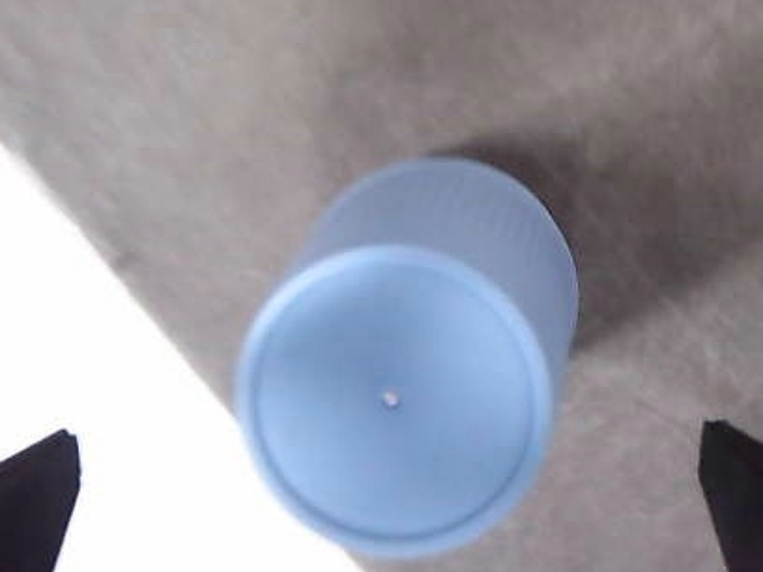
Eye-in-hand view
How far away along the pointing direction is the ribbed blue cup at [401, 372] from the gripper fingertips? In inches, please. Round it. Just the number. 1
